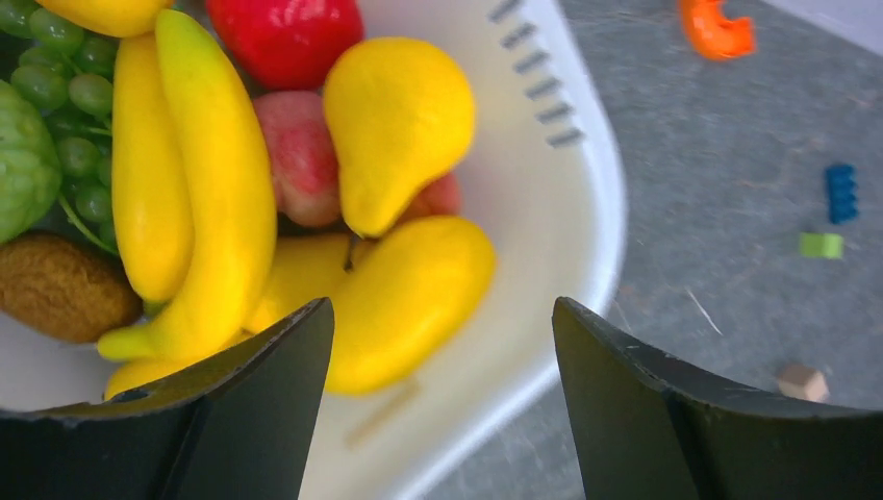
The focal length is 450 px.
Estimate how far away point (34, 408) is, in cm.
19.1
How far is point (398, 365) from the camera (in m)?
0.206
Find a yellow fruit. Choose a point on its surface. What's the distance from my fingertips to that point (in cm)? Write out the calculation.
Where the fingertips would meet: at (442, 307), depth ≈ 14.9 cm
Yellow fruit: at (397, 93), depth ≈ 18.7 cm
Ahead = object depth - fingertip depth = 18.7 - 14.9 = 3.8 cm
Right of the fingertips ≈ -1.9 cm
Down from the fingertips ≈ -8.4 cm
Straight-line distance = √(ahead² + right² + down²) = √(3.8² + (-1.9)² + (-8.4)²) = 9.4 cm
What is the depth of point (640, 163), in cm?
39.5
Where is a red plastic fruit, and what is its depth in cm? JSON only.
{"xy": [286, 36], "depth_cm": 21.7}
